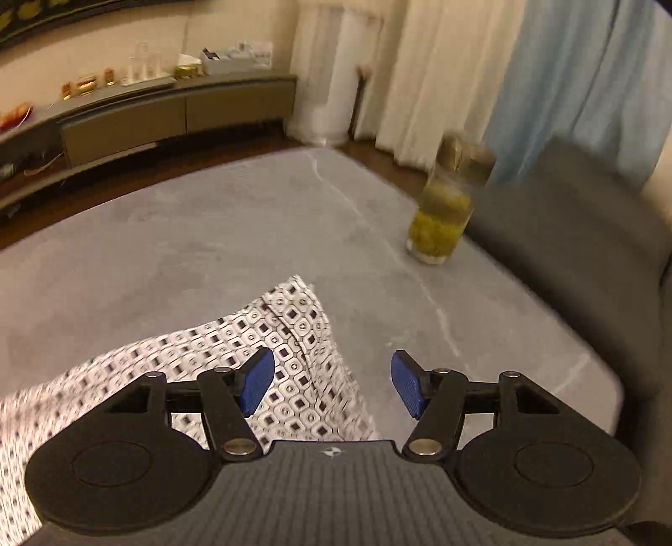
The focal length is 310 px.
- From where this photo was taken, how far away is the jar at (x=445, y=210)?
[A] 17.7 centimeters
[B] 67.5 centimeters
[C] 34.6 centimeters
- C
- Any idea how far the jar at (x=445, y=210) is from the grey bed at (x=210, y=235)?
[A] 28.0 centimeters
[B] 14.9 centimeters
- A
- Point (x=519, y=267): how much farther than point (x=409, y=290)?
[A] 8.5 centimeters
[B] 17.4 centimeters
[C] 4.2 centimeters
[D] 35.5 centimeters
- B
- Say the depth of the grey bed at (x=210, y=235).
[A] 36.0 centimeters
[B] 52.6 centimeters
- A
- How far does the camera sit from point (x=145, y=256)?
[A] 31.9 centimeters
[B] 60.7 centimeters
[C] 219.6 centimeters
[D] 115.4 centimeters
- A
